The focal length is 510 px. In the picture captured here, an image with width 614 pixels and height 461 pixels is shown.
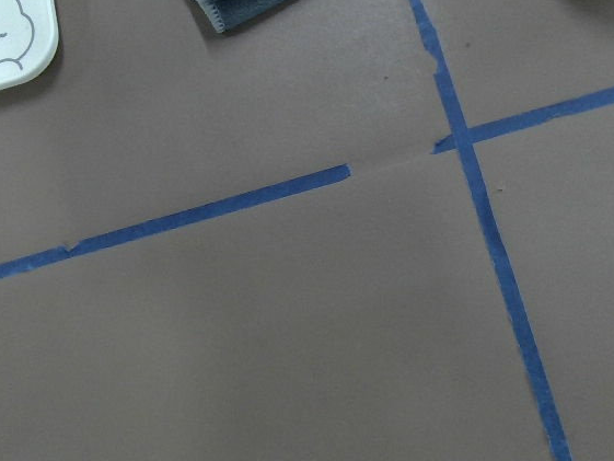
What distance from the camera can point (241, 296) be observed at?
32.1cm

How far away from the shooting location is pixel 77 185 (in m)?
0.34

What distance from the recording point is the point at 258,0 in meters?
0.33

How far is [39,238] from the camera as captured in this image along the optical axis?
0.34 metres

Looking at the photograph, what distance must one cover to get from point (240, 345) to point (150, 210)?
0.349ft

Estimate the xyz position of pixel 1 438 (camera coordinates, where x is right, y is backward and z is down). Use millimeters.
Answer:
(-199, -326, 136)

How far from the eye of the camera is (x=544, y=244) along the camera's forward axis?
30.6 cm

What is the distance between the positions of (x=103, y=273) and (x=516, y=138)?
277 millimetres

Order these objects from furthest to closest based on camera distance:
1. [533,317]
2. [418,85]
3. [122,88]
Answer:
[122,88]
[418,85]
[533,317]

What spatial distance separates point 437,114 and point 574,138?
0.08 m

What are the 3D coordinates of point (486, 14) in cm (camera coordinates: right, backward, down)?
(11.5, -32.5, -13.8)

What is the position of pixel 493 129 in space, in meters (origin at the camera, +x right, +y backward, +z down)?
(0.115, -0.316, -0.063)

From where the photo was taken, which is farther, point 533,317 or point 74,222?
point 74,222

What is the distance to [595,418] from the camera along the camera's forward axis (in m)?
0.29

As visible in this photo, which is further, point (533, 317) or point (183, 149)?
point (183, 149)

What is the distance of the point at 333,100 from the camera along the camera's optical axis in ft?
1.08

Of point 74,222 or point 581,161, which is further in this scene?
point 74,222

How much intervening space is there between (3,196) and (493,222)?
1.067ft

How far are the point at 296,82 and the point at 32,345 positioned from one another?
246mm

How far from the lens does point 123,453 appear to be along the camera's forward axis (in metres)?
0.32

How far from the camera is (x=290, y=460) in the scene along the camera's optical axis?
307 millimetres

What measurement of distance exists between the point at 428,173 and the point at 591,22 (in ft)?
0.46

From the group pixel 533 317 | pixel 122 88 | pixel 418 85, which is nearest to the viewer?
pixel 533 317
